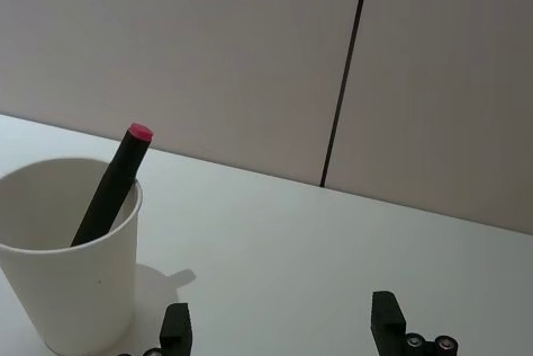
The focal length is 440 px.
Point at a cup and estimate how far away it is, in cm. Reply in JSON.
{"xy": [74, 292], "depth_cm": 26.7}
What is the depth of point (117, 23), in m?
0.44
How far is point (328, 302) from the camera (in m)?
0.37
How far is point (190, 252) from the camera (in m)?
0.40
